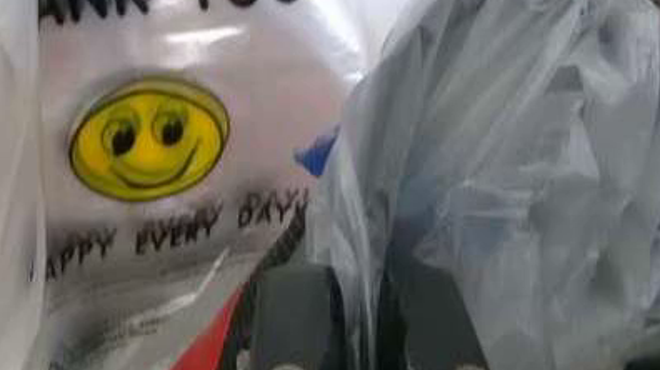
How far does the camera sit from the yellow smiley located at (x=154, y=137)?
Roughly 15.4 inches.
